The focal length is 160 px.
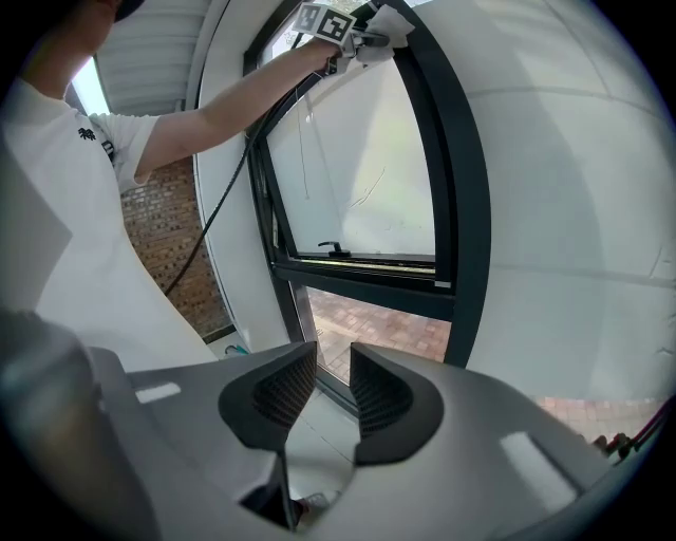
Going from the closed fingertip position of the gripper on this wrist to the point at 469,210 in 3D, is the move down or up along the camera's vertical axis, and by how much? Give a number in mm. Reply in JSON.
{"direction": "up", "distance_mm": 145}

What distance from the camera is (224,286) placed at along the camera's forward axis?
700 millimetres

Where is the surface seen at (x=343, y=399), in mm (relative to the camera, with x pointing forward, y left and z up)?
(776, -53, -785)

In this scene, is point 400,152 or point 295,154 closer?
point 400,152

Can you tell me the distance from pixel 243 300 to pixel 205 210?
0.487 meters

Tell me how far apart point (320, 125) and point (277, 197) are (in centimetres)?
42.2

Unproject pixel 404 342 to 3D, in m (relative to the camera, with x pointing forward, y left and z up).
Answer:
(1.303, -0.629, -0.696)

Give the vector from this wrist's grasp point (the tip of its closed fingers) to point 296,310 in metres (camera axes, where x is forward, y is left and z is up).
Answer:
(0.873, 0.239, -0.226)

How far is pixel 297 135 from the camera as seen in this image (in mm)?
568

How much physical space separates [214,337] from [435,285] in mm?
2269

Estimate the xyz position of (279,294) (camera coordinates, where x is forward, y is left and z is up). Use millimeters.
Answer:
(898, 325, -163)

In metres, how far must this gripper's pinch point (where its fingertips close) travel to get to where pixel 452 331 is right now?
0.320

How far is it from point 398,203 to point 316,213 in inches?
14.35

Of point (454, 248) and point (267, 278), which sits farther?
point (267, 278)

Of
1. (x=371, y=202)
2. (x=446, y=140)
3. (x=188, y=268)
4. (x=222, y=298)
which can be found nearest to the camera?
(x=446, y=140)

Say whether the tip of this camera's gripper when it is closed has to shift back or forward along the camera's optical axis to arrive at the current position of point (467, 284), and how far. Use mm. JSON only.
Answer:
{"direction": "forward", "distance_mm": 135}

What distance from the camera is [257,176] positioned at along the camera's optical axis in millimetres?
705

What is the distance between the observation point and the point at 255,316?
2.686 ft

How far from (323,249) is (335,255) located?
0.116 metres

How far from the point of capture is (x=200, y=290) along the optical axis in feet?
4.873

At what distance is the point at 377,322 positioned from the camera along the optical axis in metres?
1.640

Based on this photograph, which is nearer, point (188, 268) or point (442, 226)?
point (442, 226)

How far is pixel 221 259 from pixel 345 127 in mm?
771

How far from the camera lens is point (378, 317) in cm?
172.2

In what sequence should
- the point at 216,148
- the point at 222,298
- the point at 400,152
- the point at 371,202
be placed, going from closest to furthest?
1. the point at 400,152
2. the point at 371,202
3. the point at 216,148
4. the point at 222,298

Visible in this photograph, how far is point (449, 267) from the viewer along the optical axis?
0.885ft

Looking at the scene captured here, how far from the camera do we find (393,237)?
47.4 cm
